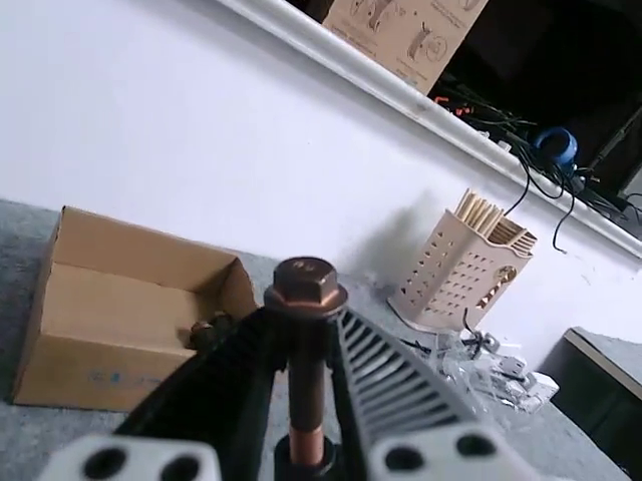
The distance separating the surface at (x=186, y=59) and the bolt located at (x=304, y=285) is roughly 369 mm.
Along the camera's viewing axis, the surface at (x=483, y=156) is 643 mm out.
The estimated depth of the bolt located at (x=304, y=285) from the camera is 110 mm.
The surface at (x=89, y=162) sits 420 mm from the camera.
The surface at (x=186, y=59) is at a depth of 412 mm.
